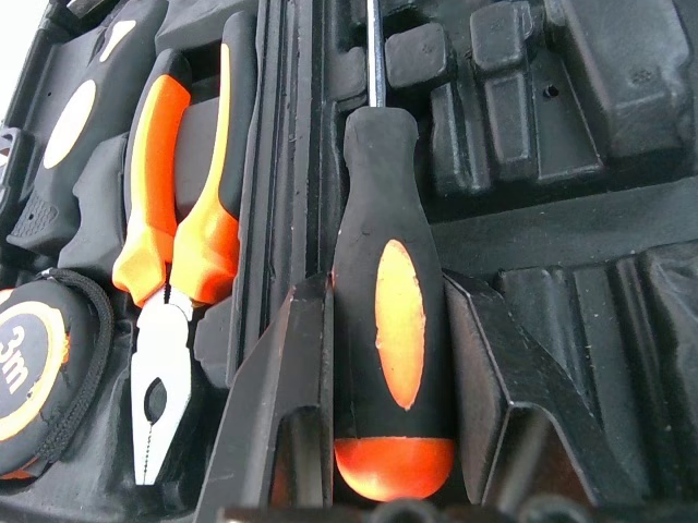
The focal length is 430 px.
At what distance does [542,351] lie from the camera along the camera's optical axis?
2.58 inches

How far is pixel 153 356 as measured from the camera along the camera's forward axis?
11.6 centimetres

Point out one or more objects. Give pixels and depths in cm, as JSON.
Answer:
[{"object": "orange-and-black screwdriver", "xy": [392, 328], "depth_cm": 7.6}]

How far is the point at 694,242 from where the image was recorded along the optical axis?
0.08 meters

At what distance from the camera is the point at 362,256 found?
8.3cm

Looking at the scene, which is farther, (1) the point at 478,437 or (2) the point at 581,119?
(2) the point at 581,119

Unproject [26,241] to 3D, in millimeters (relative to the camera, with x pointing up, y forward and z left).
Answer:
(8, 157, 119)

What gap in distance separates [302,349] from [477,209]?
64 millimetres

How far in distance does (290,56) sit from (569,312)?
105 mm

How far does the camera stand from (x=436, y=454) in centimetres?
7.2

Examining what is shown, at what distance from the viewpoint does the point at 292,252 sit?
0.11 metres

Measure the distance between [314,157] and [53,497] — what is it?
4.64 inches

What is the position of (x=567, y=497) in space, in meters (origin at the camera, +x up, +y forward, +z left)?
(-0.028, 0.050, -0.026)

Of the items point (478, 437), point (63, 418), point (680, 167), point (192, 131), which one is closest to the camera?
point (478, 437)

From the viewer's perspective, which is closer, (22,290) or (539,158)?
(539,158)

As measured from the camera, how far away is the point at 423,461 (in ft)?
0.23

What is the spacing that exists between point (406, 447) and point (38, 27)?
257 millimetres

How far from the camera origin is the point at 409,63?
0.12 m
